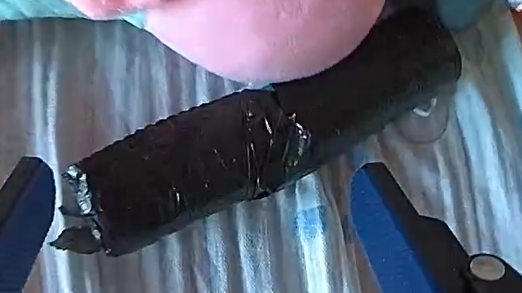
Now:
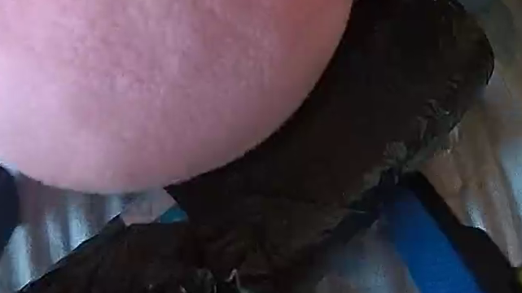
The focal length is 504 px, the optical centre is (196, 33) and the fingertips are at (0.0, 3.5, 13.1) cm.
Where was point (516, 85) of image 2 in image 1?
[476, 73]
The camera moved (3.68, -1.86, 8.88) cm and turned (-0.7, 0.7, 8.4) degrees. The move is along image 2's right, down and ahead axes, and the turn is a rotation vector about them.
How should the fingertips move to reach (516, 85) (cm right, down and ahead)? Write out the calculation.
Match in image 1: (476, 73)
Lens distortion: too large to triangulate
Depth ~ 13.7 cm
Right of the camera ~ 10.2 cm
Down from the camera ~ 1.7 cm
Offset = (right, down, depth) - fingertips = (10.2, 1.7, 13.7) - (0.0, 3.5, 13.1) = (10.2, -1.8, 0.6) cm
Between the fingers? no
